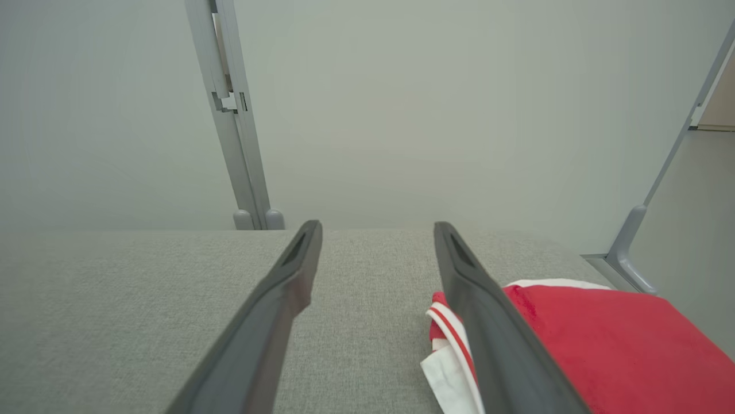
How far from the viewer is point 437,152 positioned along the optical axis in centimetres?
61.0

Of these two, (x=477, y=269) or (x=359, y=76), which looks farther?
(x=359, y=76)

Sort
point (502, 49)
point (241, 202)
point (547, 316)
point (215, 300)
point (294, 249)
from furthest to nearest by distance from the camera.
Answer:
1. point (241, 202)
2. point (502, 49)
3. point (215, 300)
4. point (547, 316)
5. point (294, 249)

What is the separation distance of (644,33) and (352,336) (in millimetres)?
735

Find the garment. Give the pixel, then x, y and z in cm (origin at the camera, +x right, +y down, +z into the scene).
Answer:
(603, 338), at (15.8, 9.0, 18.3)

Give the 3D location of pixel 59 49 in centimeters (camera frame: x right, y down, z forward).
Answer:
(-56.0, -28.1, 48.5)

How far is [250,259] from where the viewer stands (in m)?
0.328

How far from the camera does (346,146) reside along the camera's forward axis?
1.963ft

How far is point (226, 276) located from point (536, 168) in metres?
0.643

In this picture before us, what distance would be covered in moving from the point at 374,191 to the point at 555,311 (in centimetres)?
47.3

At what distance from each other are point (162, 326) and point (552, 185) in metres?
0.749

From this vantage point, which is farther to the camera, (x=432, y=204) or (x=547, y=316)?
(x=432, y=204)

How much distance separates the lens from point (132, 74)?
515mm

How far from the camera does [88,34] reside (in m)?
0.478

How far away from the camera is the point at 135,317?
25.5 cm

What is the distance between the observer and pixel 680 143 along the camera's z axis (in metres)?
0.610

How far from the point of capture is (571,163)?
0.629 meters

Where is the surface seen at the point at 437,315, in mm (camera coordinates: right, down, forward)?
(52, 81, 206)
